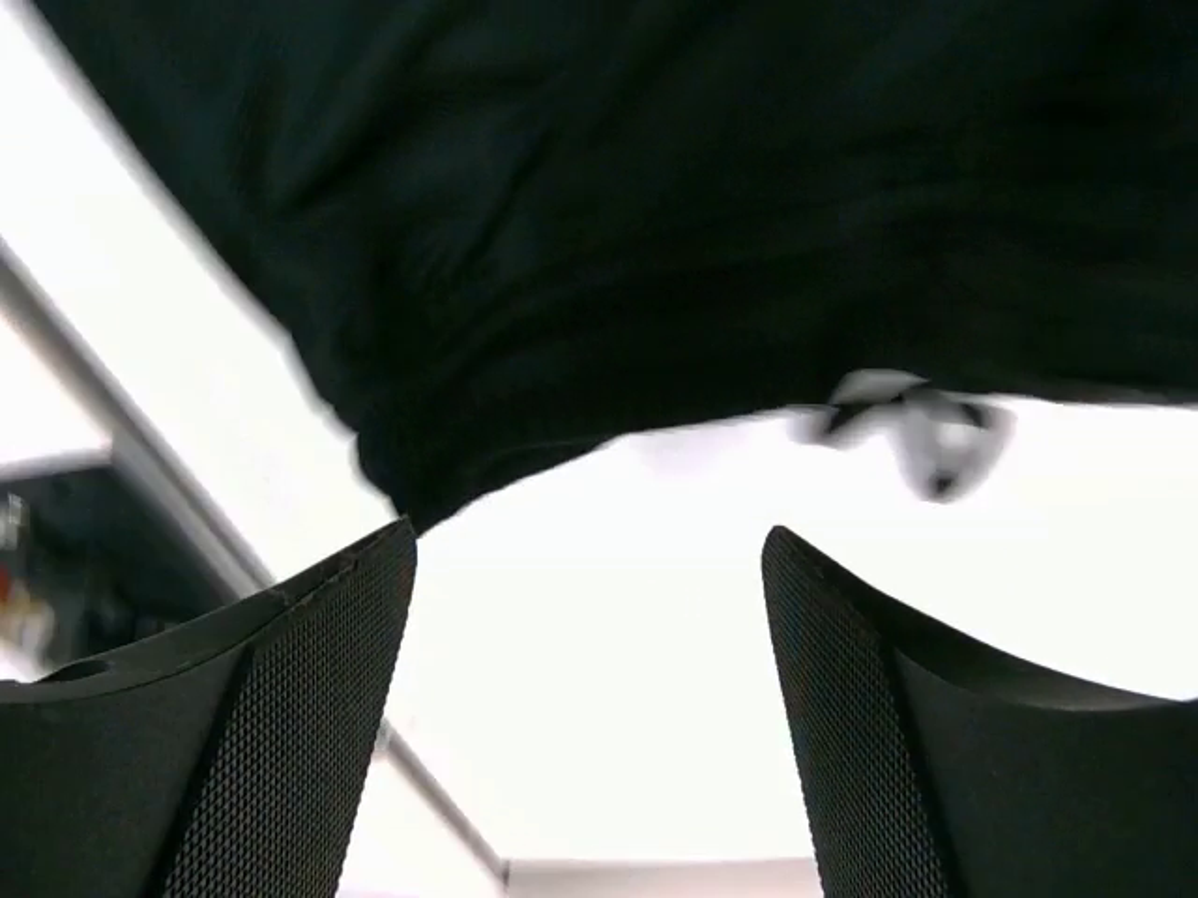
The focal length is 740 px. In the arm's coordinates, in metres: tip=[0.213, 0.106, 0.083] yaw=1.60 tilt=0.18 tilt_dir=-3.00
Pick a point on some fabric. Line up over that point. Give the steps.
Fabric: at (538, 229)
Where the gripper would land: (601, 358)
Gap right in the image ≈ -0.015 m
Gap up in the image ≈ 0.035 m
Image right, in the arm's axes = (cos(yaw), sin(yaw)) = (cos(1.60), sin(1.60)) = (-0.029, 1.000)
Image up, in the arm's axes = (-sin(yaw), cos(yaw)) = (-1.000, -0.029)
Move = gap right · image right + gap up · image up = -0.015 · (-0.029, 1.000) + 0.035 · (-1.000, -0.029) = (-0.035, -0.016) m
Target = tip + move = (0.213, 0.106) + (-0.035, -0.016) = (0.178, 0.090) m
Length of the move = √((-0.035)² + (-0.016)²) = 0.038 m
Lined up before moving (within 0.02 m)? 0.038 ≥ 0.02, so no
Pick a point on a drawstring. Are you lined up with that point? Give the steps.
Drawstring: at (949, 438)
Where the gripper would land: (601, 358)
Gap right in the image ≈ 0.104 m
Gap up in the image ≈ -0.029 m
Image right, in the arm's axes = (cos(yaw), sin(yaw)) = (cos(1.60), sin(1.60)) = (-0.029, 1.000)
Image up, in the arm's axes = (-sin(yaw), cos(yaw)) = (-1.000, -0.029)
Move = gap right · image right + gap up · image up = 0.104 · (-0.029, 1.000) + (-0.029) · (-1.000, -0.029) = (0.026, 0.105) m
Target = tip + move = (0.213, 0.106) + (0.026, 0.105) = (0.239, 0.211) m
Length of the move = √(0.026² + 0.105²) = 0.108 m
Lined up (within 0.02 m)? 0.108 ≥ 0.02, so no
